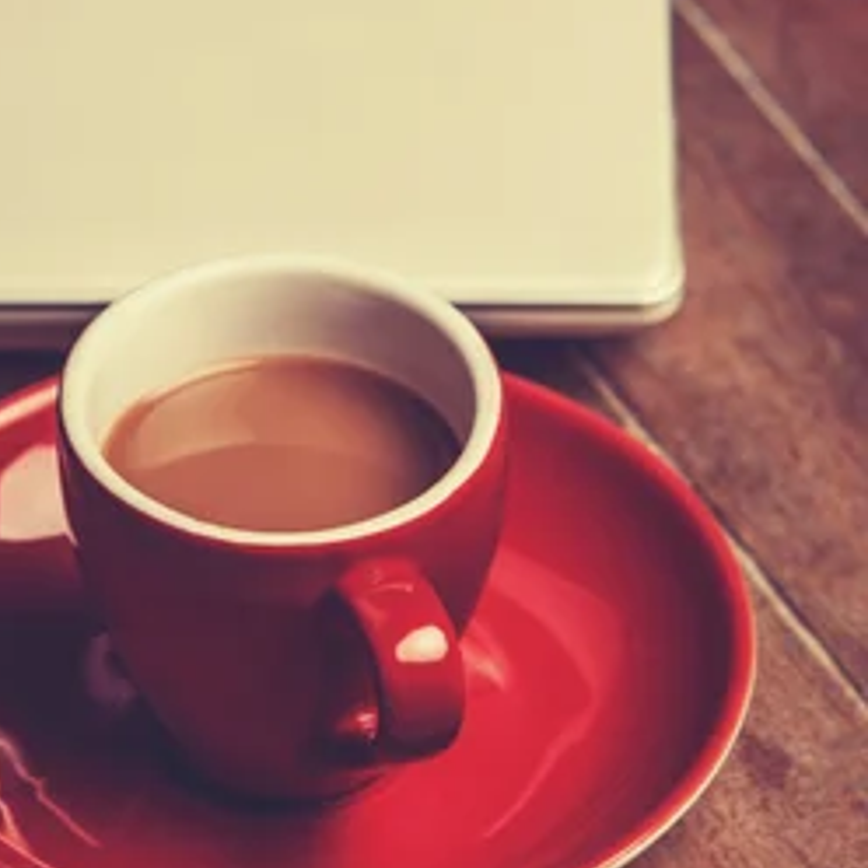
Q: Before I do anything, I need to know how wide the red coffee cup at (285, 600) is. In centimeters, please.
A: 6.6 centimeters, roughly.
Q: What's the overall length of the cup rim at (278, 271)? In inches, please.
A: 2.2 inches, roughly.
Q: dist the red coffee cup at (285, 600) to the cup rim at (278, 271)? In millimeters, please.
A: It's about 57 millimeters.
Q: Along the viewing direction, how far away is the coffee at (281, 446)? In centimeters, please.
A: 49.0 centimeters, roughly.
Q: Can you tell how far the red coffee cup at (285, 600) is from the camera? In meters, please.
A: The camera is 0.455 meters from the red coffee cup at (285, 600).
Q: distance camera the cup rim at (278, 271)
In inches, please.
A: About 19.6 inches from the camera.
